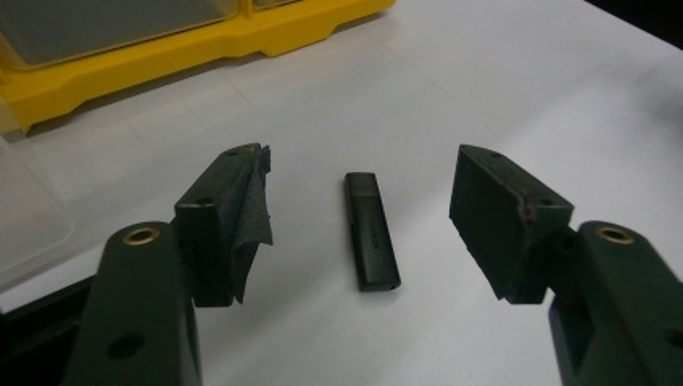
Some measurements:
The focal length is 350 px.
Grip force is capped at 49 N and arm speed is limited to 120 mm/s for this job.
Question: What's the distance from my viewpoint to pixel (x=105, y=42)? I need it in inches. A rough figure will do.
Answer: approx. 7 inches

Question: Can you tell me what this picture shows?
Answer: A small black stick-like object lies on a white surface between two dark gripper jaws, with part of a yellow-framed container behind it.

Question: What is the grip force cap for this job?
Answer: 49 N

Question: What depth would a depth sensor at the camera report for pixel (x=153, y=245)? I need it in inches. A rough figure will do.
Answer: approx. 3 inches

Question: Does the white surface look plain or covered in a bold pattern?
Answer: mostly plain

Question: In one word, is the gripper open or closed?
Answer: Open

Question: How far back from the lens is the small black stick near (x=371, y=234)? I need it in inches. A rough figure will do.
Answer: approx. 6 inches

